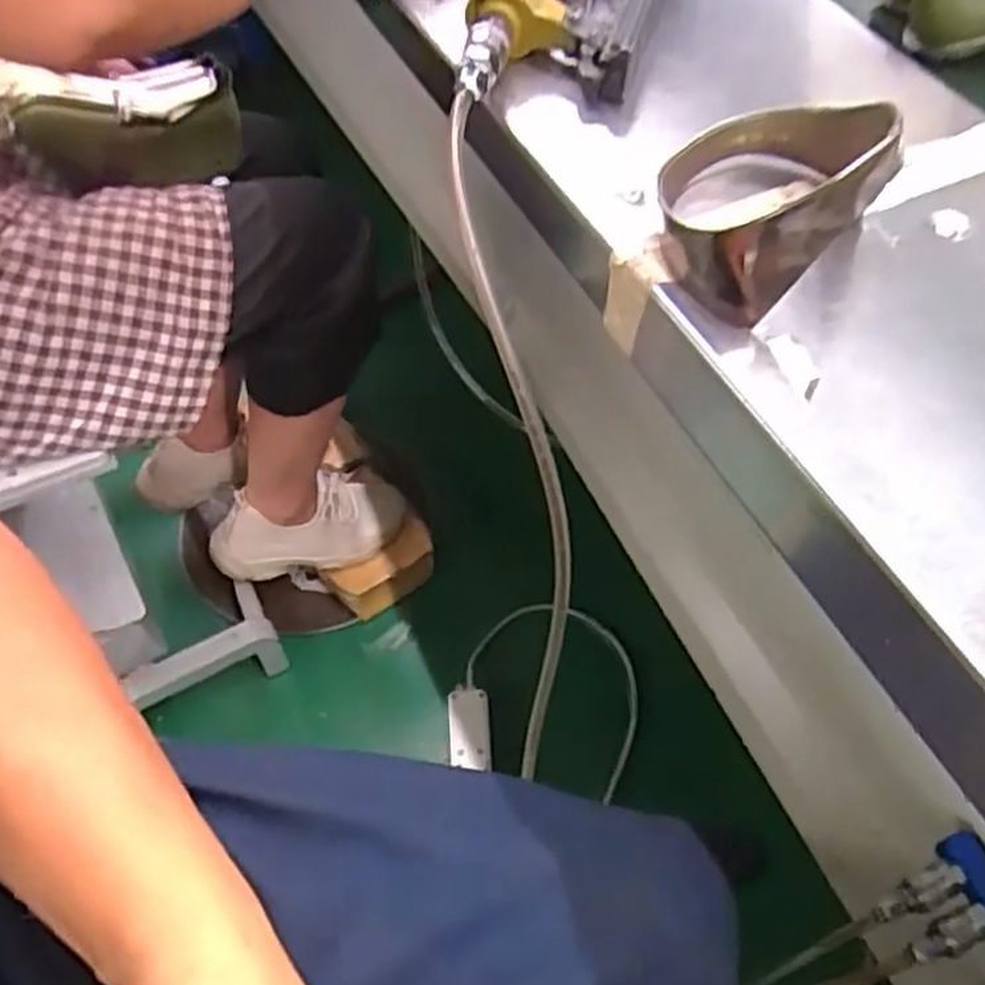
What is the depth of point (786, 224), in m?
0.34
